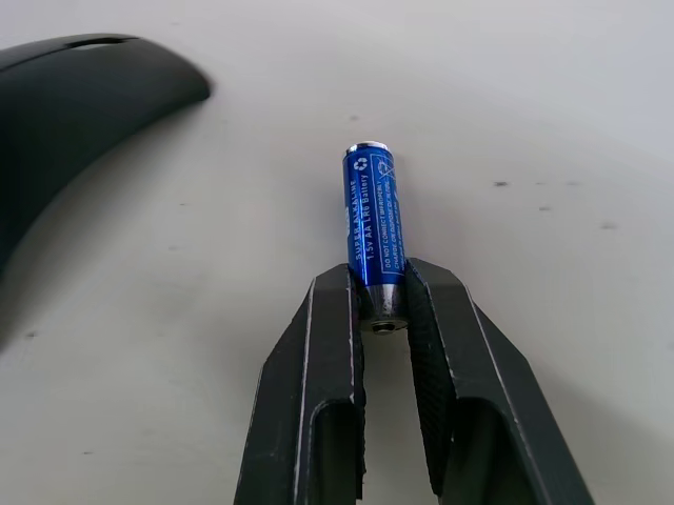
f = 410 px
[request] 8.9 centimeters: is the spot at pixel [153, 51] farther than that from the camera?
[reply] Yes.
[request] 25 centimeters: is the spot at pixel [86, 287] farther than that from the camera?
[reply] No.
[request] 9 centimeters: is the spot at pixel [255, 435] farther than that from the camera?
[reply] No.
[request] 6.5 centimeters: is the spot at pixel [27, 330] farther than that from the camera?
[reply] Yes.
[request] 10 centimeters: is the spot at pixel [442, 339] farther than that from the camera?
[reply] No.
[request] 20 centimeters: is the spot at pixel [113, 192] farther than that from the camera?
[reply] No.
